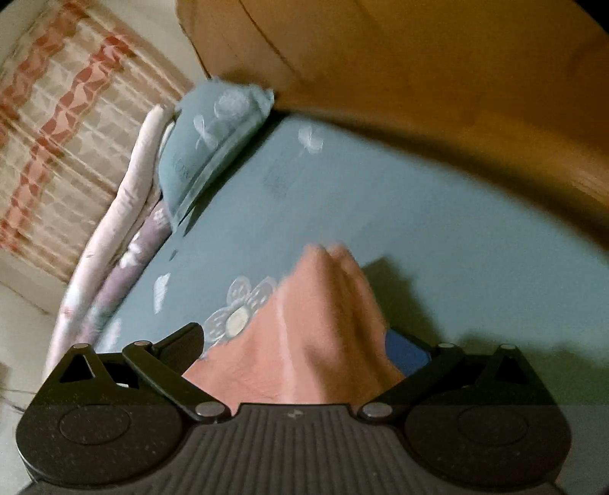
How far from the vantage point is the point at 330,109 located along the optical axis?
351mm

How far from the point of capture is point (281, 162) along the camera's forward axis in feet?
1.723

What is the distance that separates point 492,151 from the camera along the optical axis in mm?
152

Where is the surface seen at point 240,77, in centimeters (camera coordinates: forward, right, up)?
(69.1, -16.0, 53.5)

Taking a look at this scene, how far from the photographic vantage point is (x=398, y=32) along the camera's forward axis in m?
0.150

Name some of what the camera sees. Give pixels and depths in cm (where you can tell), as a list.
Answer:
- sweater (316, 327)
- rolled floral quilt (125, 236): 82.8 cm
- blue pillow (213, 144): 62.7 cm

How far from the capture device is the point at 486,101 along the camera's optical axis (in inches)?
5.31

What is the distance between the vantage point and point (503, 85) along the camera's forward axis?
4.37 inches

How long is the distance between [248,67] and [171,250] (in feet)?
1.710

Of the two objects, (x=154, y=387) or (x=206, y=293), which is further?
(x=206, y=293)

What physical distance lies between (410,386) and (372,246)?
0.220 metres

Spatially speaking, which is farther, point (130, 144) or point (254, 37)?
point (130, 144)

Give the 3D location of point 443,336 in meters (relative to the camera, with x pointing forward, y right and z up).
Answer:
(0.184, 0.110, -0.055)

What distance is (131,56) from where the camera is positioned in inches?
58.72

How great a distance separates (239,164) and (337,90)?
16.67 inches

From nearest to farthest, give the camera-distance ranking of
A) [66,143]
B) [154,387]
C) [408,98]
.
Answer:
[154,387]
[408,98]
[66,143]

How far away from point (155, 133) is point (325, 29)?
26.00 inches

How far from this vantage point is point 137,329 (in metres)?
0.645
